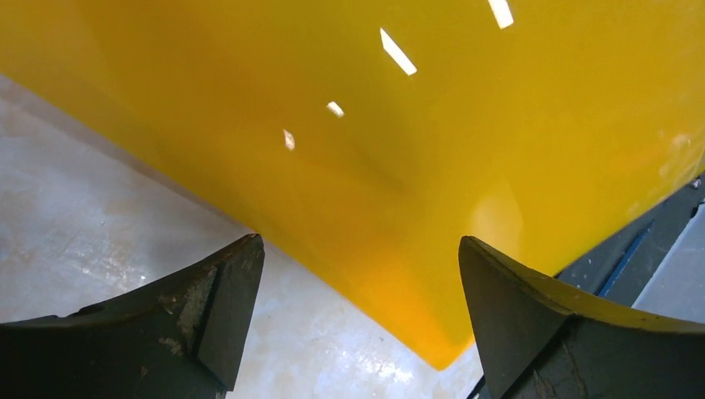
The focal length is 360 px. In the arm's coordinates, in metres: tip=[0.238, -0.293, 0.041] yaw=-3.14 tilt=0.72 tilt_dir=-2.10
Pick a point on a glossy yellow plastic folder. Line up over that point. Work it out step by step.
Glossy yellow plastic folder: at (392, 126)
Going straight down, the gripper lands at: (335, 226)
Error right in the picture ≈ 0.026 m
Error up in the picture ≈ 0.047 m
Picture right, in the arm's axes = (cos(yaw), sin(yaw)) = (cos(-3.14), sin(-3.14)) = (-1.000, -0.002)
Picture up, in the arm's axes = (-sin(yaw), cos(yaw)) = (0.002, -1.000)
Move = error right × picture right + error up × picture up = 0.026 × (-1.000, -0.002) + 0.047 × (0.002, -1.000) = (-0.026, -0.047) m
New position = tip + move = (0.238, -0.293) + (-0.026, -0.047) = (0.212, -0.340) m
Length of the move = √((-0.026)² + (-0.047)²) = 0.054 m
Already lined up (within 0.02 m)? 0.054 ≥ 0.02, so no
